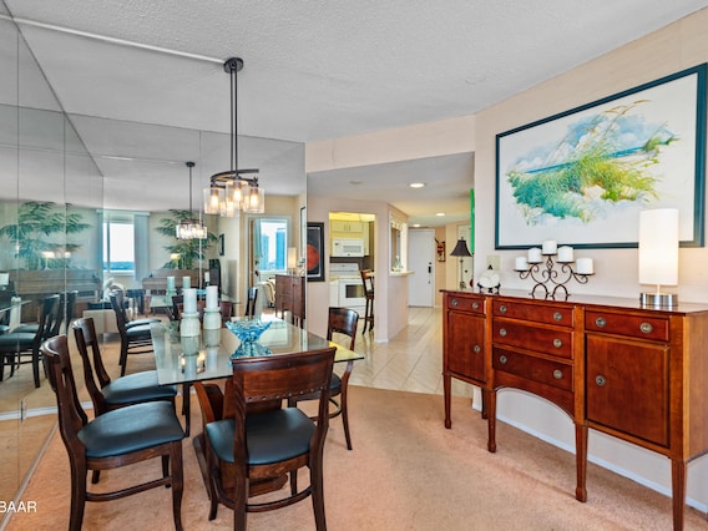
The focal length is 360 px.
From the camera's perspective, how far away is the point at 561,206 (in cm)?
259

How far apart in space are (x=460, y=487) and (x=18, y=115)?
3398 millimetres

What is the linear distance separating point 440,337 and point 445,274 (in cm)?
403

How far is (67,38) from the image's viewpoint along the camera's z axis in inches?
79.7

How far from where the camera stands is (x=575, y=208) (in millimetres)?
2516

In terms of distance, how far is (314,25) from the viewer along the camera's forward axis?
6.58 ft

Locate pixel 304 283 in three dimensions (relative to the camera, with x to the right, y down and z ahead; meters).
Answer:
(-0.58, 0.21, 4.21)

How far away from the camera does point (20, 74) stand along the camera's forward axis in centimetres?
210

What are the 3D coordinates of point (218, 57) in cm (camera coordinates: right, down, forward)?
(-87, -133, 230)

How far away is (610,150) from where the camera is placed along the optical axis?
2348mm

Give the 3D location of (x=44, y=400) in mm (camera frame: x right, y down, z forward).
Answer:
(-2186, 953, 2464)

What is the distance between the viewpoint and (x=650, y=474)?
2.17 meters

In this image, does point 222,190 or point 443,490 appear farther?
point 222,190

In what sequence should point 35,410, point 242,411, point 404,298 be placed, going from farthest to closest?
point 404,298 > point 35,410 > point 242,411

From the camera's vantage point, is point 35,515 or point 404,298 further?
point 404,298

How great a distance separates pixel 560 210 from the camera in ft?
8.54

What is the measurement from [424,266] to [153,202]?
25.0 feet

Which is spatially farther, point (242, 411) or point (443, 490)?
point (443, 490)

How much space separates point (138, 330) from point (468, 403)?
3.12 metres

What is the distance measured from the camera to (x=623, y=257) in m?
2.30

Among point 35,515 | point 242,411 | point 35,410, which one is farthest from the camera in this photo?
point 35,410

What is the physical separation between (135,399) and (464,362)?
7.22 ft

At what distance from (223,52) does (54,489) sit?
2747mm
